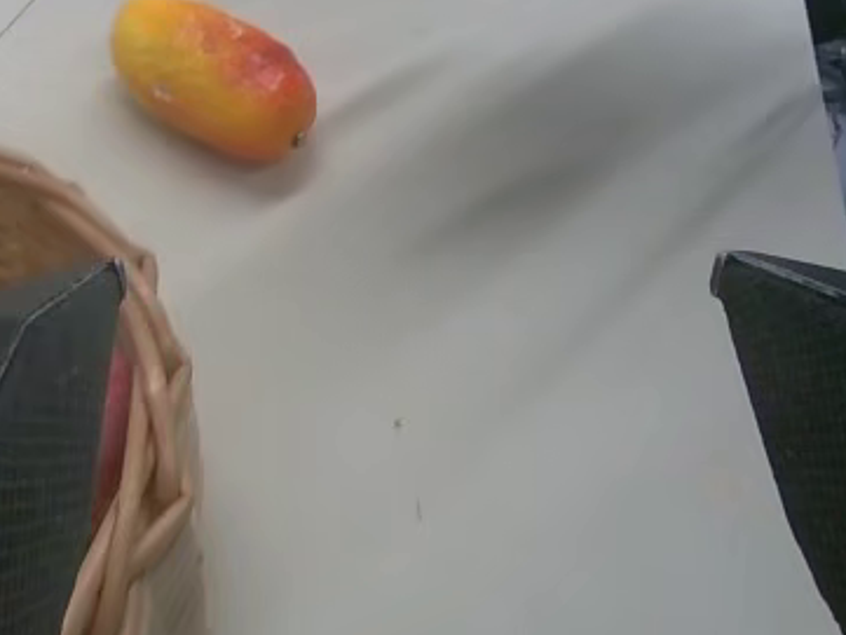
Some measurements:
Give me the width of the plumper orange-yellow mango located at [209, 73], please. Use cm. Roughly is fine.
5

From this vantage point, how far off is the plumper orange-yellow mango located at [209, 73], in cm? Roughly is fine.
37

